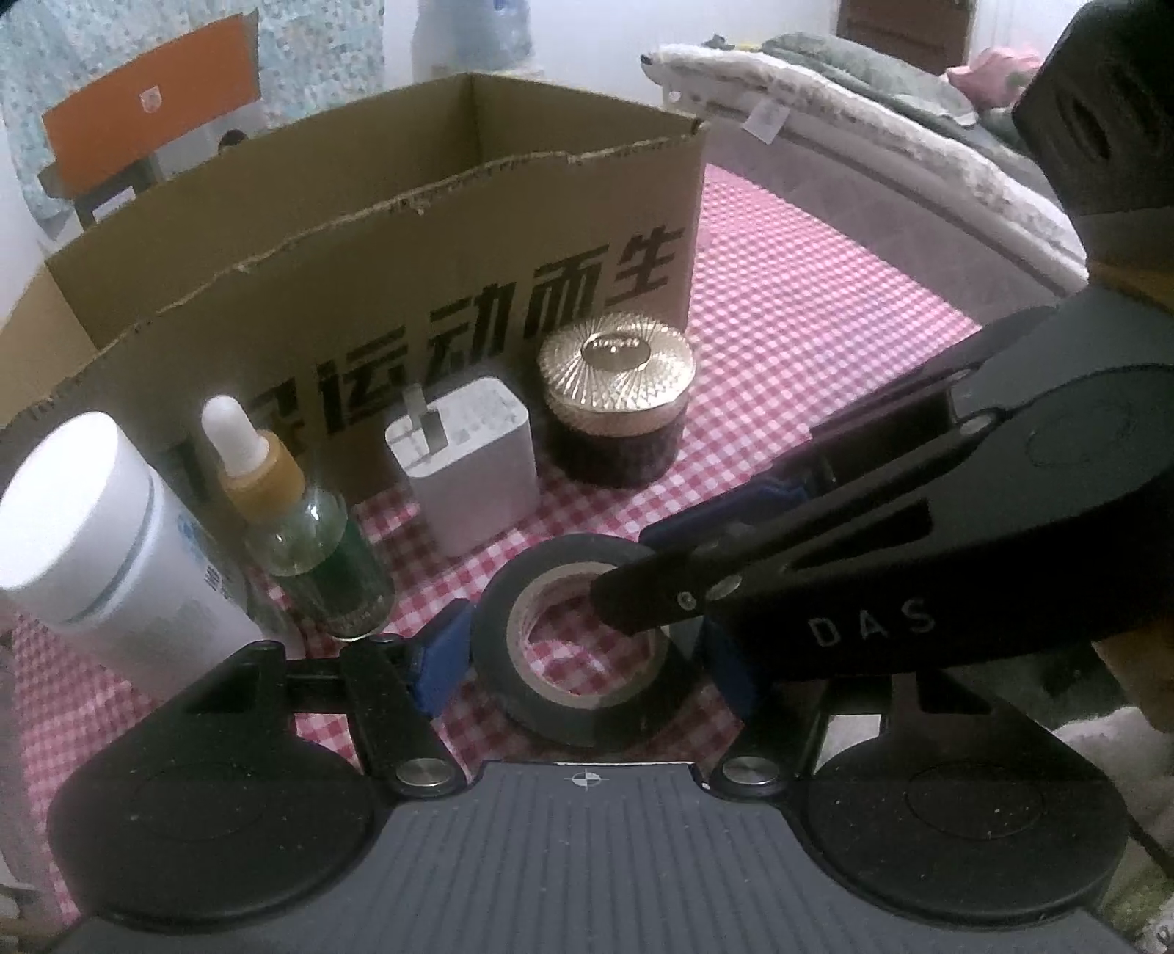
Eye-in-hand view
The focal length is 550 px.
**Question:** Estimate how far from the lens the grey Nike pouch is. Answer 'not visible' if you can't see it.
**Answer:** not visible

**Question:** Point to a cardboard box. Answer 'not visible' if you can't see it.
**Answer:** 367,257

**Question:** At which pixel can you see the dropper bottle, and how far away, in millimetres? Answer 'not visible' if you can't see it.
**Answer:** 309,536, 131 millimeters

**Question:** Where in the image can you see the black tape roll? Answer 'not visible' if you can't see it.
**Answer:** 580,705

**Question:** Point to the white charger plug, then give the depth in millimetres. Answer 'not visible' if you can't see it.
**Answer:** 470,470, 163 millimeters

